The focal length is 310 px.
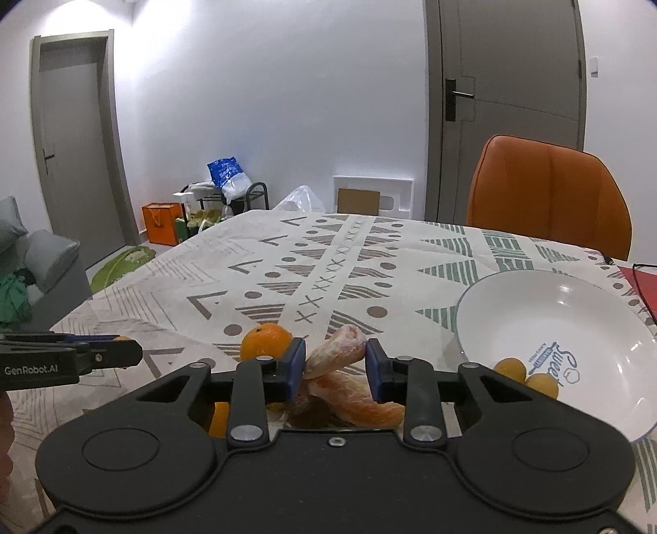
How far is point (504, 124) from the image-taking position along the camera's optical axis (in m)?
1.284

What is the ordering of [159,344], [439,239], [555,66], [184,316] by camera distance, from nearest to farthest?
[159,344]
[184,316]
[439,239]
[555,66]

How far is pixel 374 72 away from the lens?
138.1 centimetres

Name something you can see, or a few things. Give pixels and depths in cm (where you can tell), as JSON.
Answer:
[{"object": "peeled orange segment", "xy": [361, 404], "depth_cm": 17.7}, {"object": "orange chair", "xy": [550, 197], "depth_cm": 61.5}, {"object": "grey door", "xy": [509, 82], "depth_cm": 116.5}, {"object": "pale pink citrus segment", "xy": [338, 347]}, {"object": "big orange", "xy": [265, 341], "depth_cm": 20.9}, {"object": "white bowl", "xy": [554, 311], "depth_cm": 24.3}]

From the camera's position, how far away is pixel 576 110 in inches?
42.36

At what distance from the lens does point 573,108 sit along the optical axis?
3.538 feet

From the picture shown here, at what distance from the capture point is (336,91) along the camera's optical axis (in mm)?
1496

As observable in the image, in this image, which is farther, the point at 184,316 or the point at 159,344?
the point at 184,316

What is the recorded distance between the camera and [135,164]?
212.6 cm

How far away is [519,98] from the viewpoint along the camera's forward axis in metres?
1.185

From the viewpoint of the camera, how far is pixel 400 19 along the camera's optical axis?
1183 millimetres

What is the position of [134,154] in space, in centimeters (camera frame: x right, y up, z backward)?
(-175.5, 100.5, -208.1)

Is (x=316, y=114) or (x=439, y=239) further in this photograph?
(x=316, y=114)

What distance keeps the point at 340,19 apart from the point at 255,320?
5.719 ft

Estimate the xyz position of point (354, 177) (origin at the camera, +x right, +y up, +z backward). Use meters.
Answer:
(0.092, 0.527, -1.677)

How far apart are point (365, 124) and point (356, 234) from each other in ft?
4.355

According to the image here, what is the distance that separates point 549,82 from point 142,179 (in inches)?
120.53

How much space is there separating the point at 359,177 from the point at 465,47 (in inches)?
37.90
